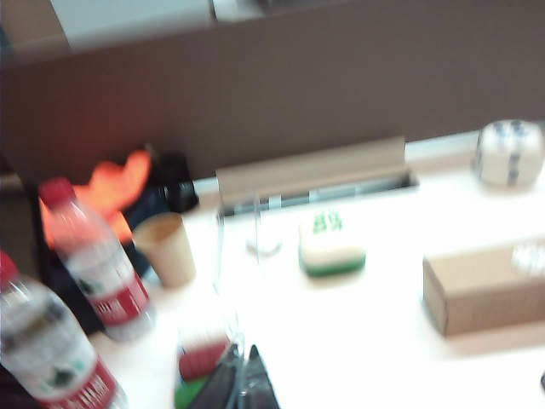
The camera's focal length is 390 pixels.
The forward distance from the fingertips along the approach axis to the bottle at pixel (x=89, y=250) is 28.1 cm.
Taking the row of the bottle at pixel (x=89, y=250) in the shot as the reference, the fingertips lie below it.
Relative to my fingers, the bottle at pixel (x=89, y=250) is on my left.
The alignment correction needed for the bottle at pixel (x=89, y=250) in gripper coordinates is 20.1 cm to the left and 17.0 cm down.
